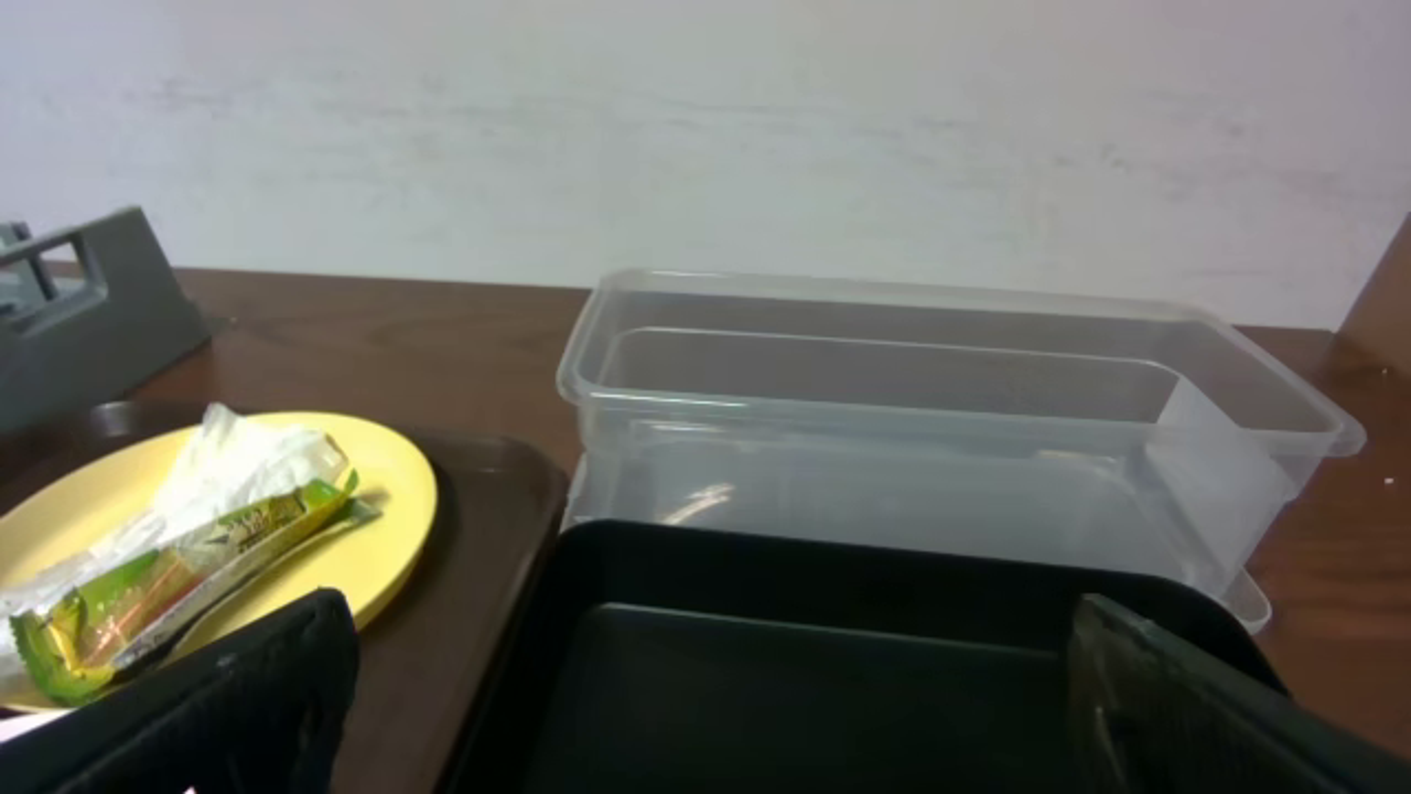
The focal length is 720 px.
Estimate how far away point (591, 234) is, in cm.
59.3
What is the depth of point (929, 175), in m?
0.558
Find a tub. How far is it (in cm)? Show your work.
Location: (927, 420)
Edges: (562, 360), (1306, 482)
Size in pixels = √((1306 - 562)² + (482 - 360)²) = 754 px
True size ≈ 30.2 cm
Depth = focal length × true size / size in pixels = 720 × 30.2 / 754 = 28.8 cm
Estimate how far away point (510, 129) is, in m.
0.551
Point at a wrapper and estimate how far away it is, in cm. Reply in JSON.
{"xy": [179, 561], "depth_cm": 28.5}
